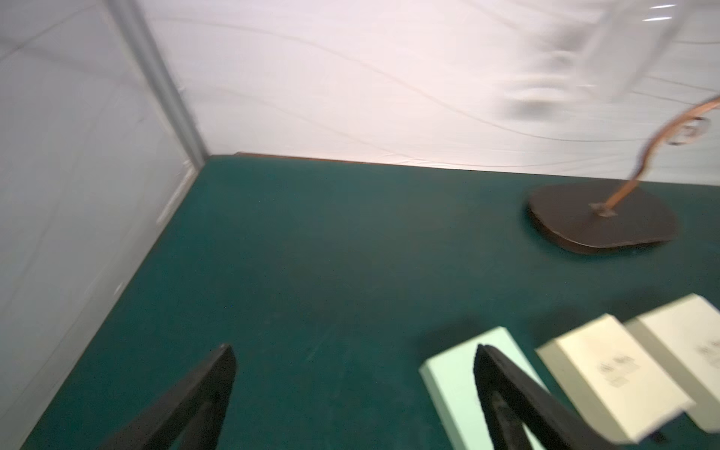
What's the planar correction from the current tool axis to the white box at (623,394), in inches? right: 9 in, then down: 6 in
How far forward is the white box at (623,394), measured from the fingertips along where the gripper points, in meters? 0.07 m
